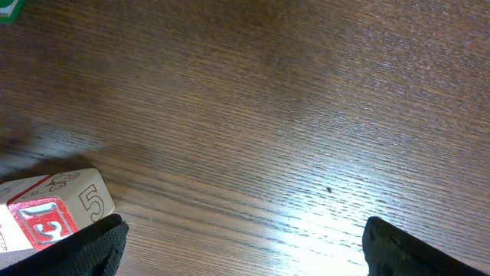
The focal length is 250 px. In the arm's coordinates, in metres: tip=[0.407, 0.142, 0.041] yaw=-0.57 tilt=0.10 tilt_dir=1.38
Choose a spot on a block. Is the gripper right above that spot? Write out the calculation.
Block: at (63, 202)
Where the gripper would land: (246, 171)
Error right in the picture ≈ -0.088 m
Error up in the picture ≈ -0.005 m
Picture right, in the arm's axes = (cos(yaw), sin(yaw)) = (cos(-0.57), sin(-0.57)) = (0.842, -0.540)
Picture up, in the arm's axes = (-sin(yaw), cos(yaw)) = (0.540, 0.842)
Move = error right × picture right + error up × picture up = -0.088 × (0.842, -0.540) + (-0.005) × (0.540, 0.842) = (-0.077, 0.043) m
Goal = tip + move = (0.407, 0.142) + (-0.077, 0.043) = (0.330, 0.185) m
Distance to move = √((-0.077)² + 0.043²) = 0.088 m
Lined up (within 0.02 m)? 0.088 ≥ 0.02, so no
